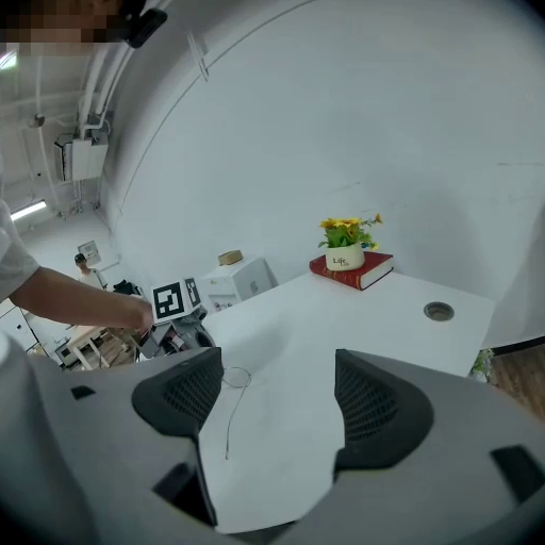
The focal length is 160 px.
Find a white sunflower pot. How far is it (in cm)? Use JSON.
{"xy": [347, 258], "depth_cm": 46.6}
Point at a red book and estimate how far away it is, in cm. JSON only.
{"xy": [376, 267], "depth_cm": 43.3}
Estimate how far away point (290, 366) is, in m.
0.289
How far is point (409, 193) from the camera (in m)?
0.496
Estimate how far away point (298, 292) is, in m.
0.565
